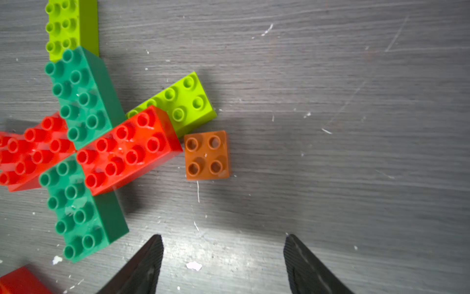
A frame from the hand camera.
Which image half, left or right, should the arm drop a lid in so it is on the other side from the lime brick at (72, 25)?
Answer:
Right
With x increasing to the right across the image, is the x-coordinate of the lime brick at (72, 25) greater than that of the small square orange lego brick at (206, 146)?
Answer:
No
